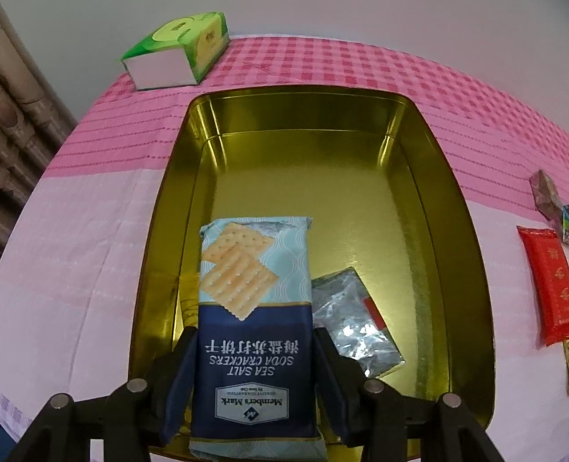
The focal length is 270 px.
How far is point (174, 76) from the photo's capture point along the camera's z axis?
0.894 feet

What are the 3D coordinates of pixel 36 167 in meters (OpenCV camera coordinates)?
(-0.648, -0.195, 0.493)

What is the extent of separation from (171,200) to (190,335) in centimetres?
8.5

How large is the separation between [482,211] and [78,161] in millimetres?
405

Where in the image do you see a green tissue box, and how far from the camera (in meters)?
(178, 51), 0.242 meters

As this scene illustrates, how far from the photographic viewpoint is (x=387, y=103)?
0.640ft

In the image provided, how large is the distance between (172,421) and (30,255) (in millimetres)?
245

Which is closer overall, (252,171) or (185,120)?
(185,120)

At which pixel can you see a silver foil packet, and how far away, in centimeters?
(352, 326), 12.5 centimeters

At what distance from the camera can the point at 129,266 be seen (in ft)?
0.57

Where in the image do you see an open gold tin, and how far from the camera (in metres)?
(455, 202), 0.142 metres

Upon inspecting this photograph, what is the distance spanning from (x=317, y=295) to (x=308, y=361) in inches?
1.47

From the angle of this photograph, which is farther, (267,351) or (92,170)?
(92,170)

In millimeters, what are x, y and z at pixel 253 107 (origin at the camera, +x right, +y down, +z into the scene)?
(-23, -101, 205)

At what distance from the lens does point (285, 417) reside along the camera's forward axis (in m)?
0.09

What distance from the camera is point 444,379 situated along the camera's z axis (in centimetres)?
13.1

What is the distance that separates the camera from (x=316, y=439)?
0.283 feet

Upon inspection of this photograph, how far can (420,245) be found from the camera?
0.18 metres

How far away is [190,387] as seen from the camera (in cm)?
8.9

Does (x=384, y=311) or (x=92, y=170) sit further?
(x=92, y=170)
